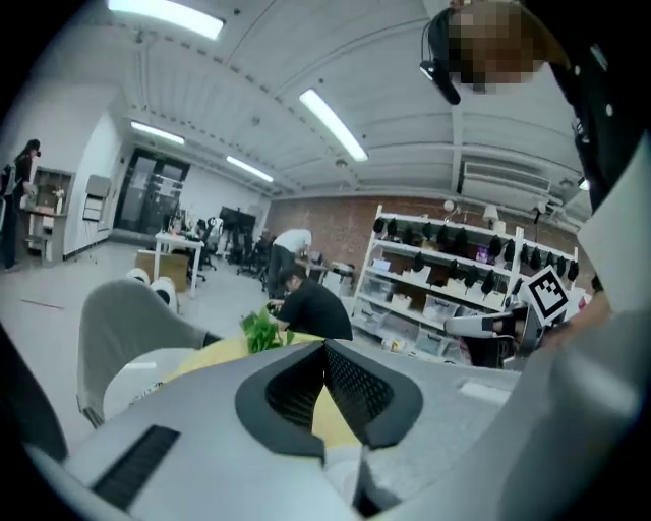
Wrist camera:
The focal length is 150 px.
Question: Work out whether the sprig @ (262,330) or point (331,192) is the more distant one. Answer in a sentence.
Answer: Out of the sprig @ (262,330) and point (331,192), the one further from the camera is point (331,192).

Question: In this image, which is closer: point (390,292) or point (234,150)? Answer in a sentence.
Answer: Of point (234,150) and point (390,292), the one nearer the lens is point (390,292).

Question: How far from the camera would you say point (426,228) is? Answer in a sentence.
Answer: The camera's distance to point (426,228) comes out to 1.79 m.

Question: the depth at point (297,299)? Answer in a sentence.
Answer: The estimated depth of point (297,299) from the camera is 1.12 m.

